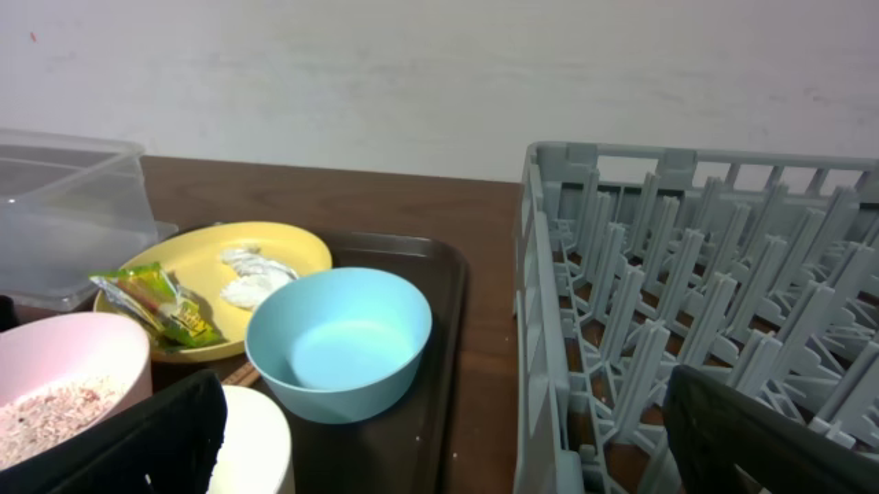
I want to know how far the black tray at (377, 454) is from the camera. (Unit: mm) Maybe 260 mm.
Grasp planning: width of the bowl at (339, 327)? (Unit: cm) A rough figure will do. Close to 12 cm.
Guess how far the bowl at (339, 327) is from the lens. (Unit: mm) Approximately 339 mm.
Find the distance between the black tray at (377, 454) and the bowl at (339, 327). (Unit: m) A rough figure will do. roughly 0.11 m
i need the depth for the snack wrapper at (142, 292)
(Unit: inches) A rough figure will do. It's 14 in away.
